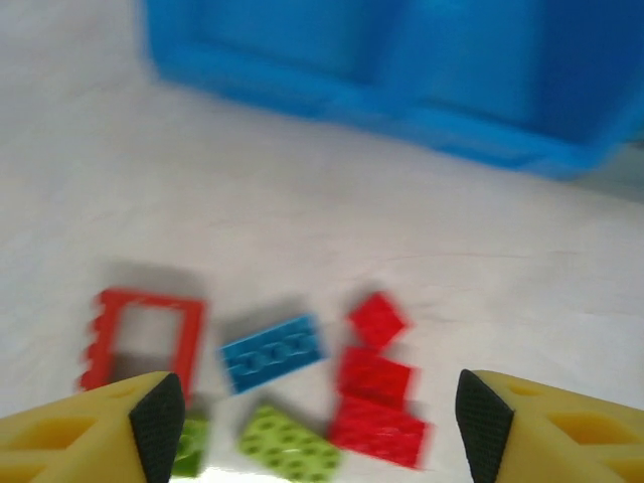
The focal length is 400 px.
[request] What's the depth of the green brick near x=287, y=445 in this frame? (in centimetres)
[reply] 24.5cm
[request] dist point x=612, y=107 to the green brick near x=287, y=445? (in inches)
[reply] 11.8in
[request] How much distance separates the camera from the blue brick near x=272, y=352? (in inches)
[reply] 9.9in
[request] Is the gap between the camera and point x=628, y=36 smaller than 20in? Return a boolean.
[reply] True
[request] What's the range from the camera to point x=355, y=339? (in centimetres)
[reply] 28.1cm
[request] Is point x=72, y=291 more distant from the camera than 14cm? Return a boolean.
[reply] True
